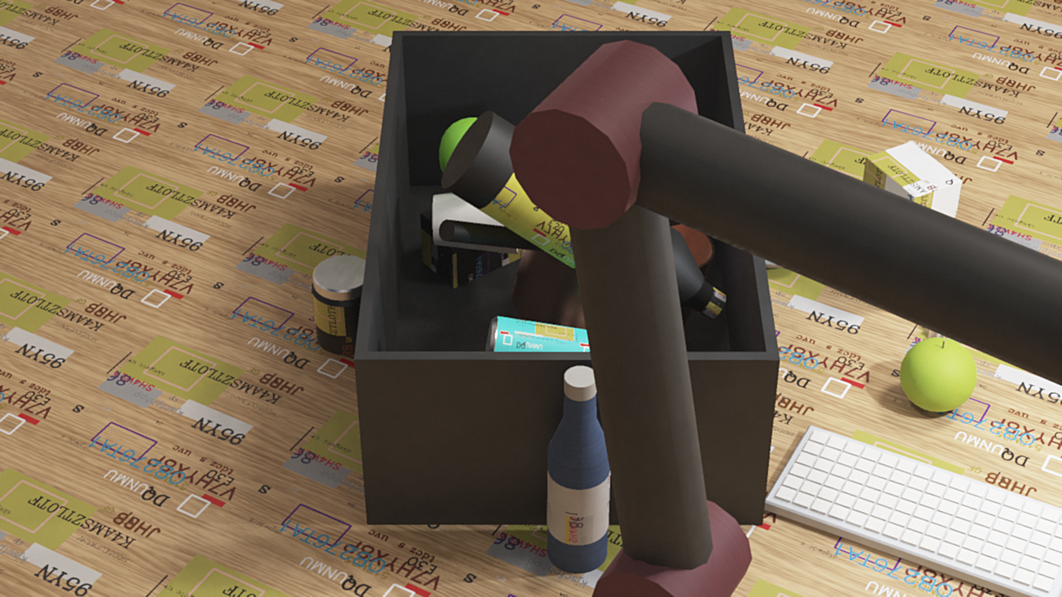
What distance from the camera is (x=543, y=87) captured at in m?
2.29

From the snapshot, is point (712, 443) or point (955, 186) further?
point (955, 186)

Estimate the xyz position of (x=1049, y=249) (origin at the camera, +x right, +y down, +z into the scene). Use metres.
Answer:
(0.621, -0.058, 2.283)

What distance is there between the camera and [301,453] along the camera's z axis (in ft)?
6.59

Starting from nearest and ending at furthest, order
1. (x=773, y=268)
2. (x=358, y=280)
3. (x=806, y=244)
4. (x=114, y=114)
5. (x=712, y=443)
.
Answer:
(x=806, y=244)
(x=712, y=443)
(x=358, y=280)
(x=773, y=268)
(x=114, y=114)

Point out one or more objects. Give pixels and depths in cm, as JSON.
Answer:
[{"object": "keyboard", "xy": [922, 514], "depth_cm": 191.3}]

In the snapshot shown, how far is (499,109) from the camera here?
2.31 meters

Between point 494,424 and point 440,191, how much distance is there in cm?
59.6

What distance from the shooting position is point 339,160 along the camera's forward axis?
2.43 metres

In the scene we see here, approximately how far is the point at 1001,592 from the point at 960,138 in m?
0.80

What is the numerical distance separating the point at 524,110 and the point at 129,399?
59.6 cm

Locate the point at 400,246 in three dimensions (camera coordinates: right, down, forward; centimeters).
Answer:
(-15.2, -6.0, 222.3)

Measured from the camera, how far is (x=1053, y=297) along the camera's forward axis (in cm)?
124.0

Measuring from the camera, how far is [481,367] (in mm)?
1795

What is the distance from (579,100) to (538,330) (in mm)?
551

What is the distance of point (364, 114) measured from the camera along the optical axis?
2.52 meters

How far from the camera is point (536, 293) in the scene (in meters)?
2.02

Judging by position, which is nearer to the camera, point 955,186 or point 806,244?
point 806,244
